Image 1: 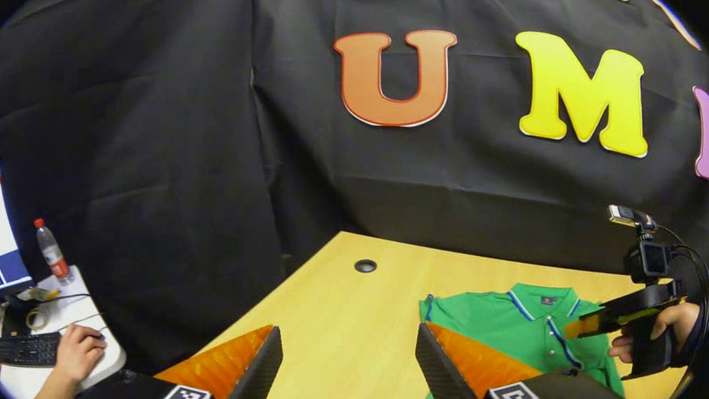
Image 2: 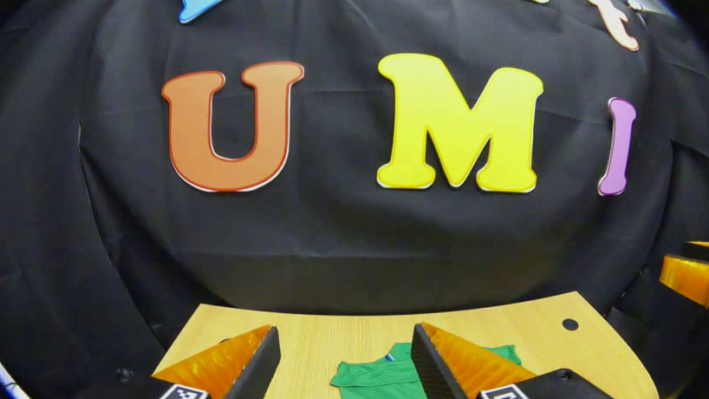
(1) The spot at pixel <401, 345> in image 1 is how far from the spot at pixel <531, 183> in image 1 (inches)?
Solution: 19.2
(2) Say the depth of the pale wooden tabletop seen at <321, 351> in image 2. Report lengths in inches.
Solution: 18.5
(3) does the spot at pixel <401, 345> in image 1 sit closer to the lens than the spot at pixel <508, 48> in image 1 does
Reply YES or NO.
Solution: YES.
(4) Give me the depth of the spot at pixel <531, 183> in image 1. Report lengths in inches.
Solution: 21.6
